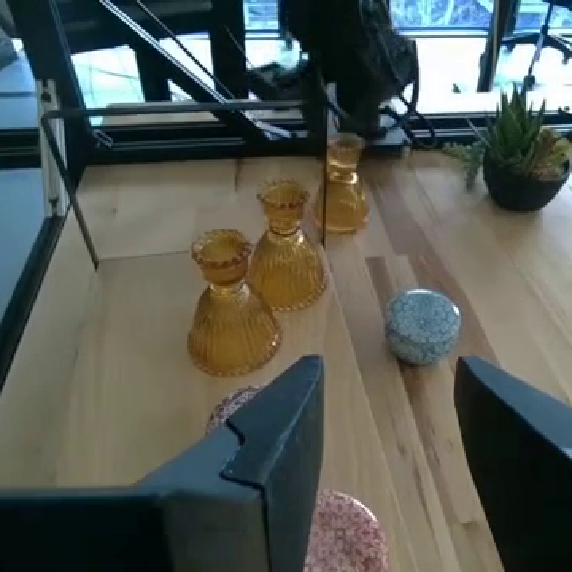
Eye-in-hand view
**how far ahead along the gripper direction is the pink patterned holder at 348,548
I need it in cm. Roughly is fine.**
About 9 cm along the axis.

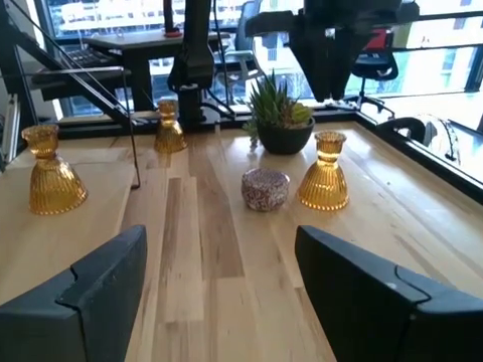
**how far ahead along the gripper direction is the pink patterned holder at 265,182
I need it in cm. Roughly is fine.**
About 30 cm along the axis.

